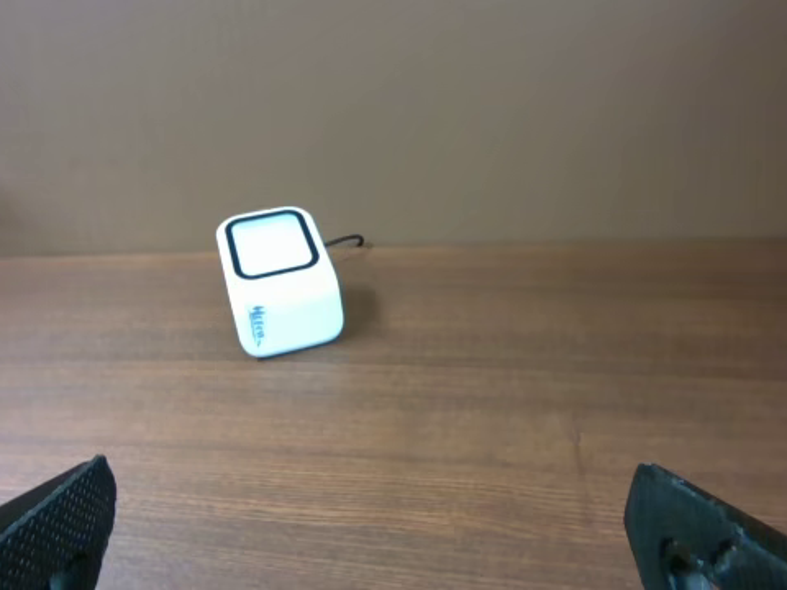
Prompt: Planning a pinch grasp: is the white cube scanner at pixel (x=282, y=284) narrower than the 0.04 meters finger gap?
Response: No

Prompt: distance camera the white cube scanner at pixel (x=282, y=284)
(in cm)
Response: 43.0

